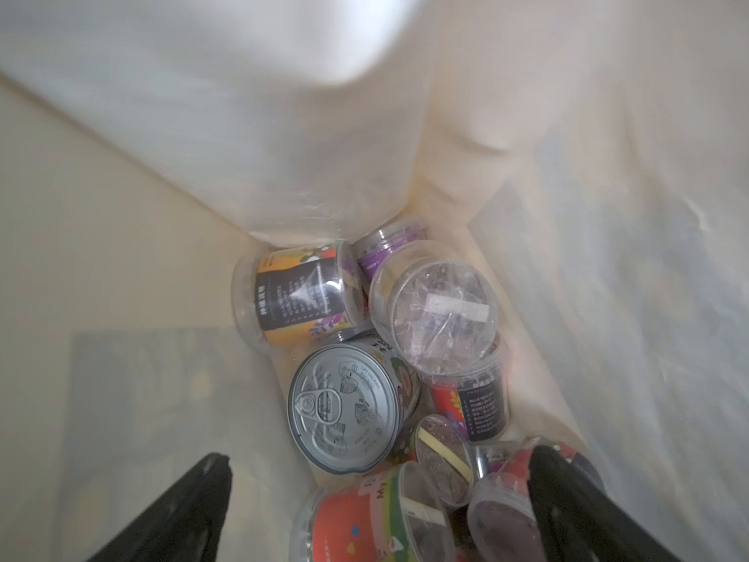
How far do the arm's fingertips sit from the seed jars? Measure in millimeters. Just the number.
112
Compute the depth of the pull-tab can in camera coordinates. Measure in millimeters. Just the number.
209
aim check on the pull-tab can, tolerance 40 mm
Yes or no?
no
